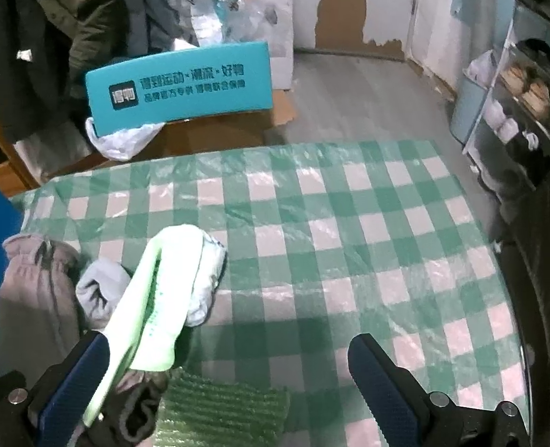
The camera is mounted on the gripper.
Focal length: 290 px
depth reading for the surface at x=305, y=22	131.4 cm
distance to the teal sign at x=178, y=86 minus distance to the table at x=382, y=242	16.3 cm
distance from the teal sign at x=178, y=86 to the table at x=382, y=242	42.8 cm
